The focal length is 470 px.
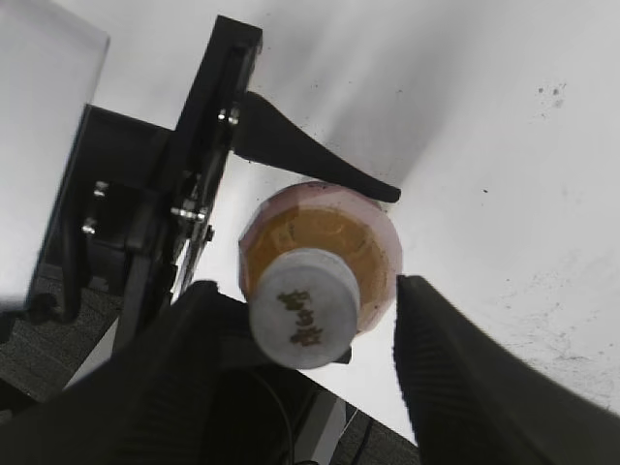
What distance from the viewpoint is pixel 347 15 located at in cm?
32.0

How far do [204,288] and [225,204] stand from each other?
24.2 centimetres

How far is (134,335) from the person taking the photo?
18.3cm

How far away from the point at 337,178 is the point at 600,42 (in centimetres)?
22.8

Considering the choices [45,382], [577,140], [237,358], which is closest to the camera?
[237,358]

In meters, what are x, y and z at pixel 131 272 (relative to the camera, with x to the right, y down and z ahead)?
(-0.064, 0.021, 0.169)

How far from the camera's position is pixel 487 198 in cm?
32.6

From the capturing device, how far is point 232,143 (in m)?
0.180

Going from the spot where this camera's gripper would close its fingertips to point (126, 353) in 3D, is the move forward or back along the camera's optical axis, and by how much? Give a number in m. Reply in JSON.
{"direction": "back", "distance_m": 0.038}

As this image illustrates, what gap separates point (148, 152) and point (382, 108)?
0.200m

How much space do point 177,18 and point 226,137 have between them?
0.194 metres

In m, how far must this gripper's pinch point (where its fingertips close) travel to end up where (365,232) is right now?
0.057

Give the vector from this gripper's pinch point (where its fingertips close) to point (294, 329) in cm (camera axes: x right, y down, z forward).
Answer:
(-0.4, 0.5, 0.2)

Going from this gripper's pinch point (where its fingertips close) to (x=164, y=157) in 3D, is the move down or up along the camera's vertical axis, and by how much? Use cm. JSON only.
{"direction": "up", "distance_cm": 4.5}

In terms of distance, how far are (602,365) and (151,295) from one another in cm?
31.1

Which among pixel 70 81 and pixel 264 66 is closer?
pixel 70 81

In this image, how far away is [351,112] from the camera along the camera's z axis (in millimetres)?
328

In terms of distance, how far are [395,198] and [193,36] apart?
0.687ft

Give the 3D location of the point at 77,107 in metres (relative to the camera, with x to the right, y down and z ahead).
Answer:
(-0.052, -0.024, 0.105)

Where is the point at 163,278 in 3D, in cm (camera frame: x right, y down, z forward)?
(-5.9, 2.5, 18.9)

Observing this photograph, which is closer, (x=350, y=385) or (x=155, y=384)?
(x=155, y=384)

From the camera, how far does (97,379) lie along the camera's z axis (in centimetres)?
7.6

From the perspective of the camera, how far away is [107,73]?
0.342m

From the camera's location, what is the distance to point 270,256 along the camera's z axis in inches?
6.30

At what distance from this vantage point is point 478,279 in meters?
0.334

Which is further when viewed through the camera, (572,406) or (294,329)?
(294,329)

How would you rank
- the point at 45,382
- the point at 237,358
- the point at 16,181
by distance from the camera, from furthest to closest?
the point at 45,382
the point at 237,358
the point at 16,181
